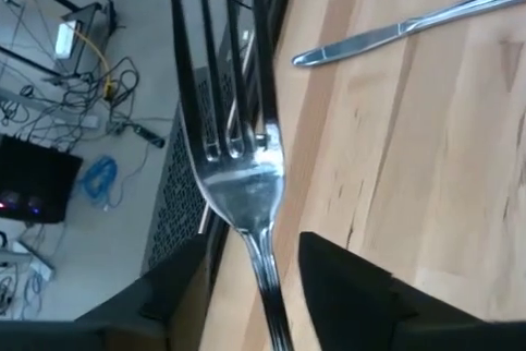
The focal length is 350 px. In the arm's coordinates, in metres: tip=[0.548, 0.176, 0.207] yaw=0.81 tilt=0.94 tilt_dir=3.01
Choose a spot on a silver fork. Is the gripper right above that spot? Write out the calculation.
Silver fork: at (243, 185)
Where the gripper would land: (257, 250)
Error right in the image ≈ 0.003 m
Error up in the image ≈ 0.017 m
Image right, in the arm's axes = (cos(yaw), sin(yaw)) = (cos(0.81), sin(0.81)) = (0.689, 0.724)
Image up, in the arm's axes = (-sin(yaw), cos(yaw)) = (-0.724, 0.689)
Move = error right * image right + error up * image up = 0.003 * (0.689, 0.724) + 0.017 * (-0.724, 0.689) = (-0.010, 0.014) m
Goal = tip + move = (0.548, 0.176) + (-0.010, 0.014) = (0.538, 0.190) m
Length of the move = sqrt((-0.010)^2 + 0.014^2) = 0.017 m
Lined up (within 0.02 m)? 0.017 < 0.02, so yes
